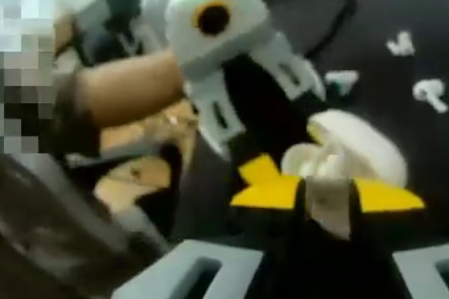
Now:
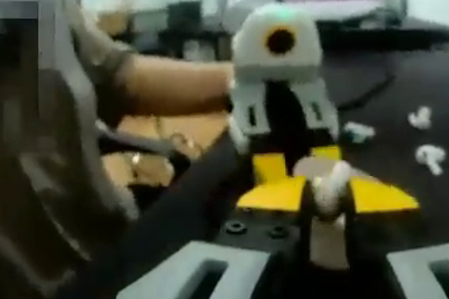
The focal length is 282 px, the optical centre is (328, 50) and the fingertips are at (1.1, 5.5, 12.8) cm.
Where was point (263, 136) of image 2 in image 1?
[240, 139]
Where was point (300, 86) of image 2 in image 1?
[261, 50]
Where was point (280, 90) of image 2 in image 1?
[241, 66]
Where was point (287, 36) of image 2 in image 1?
[219, 11]
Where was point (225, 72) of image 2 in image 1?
[175, 62]
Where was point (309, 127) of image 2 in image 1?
[290, 98]
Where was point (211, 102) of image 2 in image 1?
[174, 94]
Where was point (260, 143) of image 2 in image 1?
[240, 147]
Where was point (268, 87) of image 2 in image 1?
[225, 73]
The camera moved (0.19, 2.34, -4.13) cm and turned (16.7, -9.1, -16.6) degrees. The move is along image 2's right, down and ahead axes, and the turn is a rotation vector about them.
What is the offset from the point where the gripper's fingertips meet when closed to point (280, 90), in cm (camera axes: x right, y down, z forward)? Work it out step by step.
Same point in image 1: (241, 66)
Lens distortion: small
Without the rotation = (241, 66) rotated by (-16.7, 9.1, 16.6) degrees = (272, 129)
Disparity in y = 129 − 90 = 39 px
Pixels from centre = 129 − 50 = 79 px
Depth = (focal length × move down − pixels from centre × move ahead) ÷ disparity = (282 × 2.34 − 79 × (-4.13)) ÷ 39 = (659.88 − (-326.27)) ÷ 39 = 986.15 ÷ 39 = 25.3 cm
Right of the camera = (x − centre x) × depth ÷ focal length = (280 − 328) × 25.3 ÷ 282 = -4.3 cm
Down from the camera = (y − centre y) × depth ÷ focal length = (90 − 50) × 25.3 ÷ 282 = 3.6 cm
From the fingertips = (right, down, depth) − fingertips = (-4.3, 3.6, 25.3) − (1.1, 5.5, 12.8) = (-5.4, -1.9, 12.5) cm
Would the fingertips close on that exact spot? no
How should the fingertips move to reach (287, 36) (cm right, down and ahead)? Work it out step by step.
Same point in image 1: (219, 11)
Lens distortion: too large to triangulate
Depth ≈ 24.4 cm
Right of the camera = (x − centre x) × depth ÷ focal length = (287 − 328) × 24.4 ÷ 282 = -3.5 cm
Down from the camera = (y − centre y) × depth ÷ focal length = (36 − 50) × 24.4 ÷ 282 = -1.2 cm
From the fingertips = (right, down, depth) − fingertips = (-3.5, -1.2, 24.4) − (1.1, 5.5, 12.8) = (-4.6, -6.7, 11.6) cm
Would the fingertips close on that exact spot? no
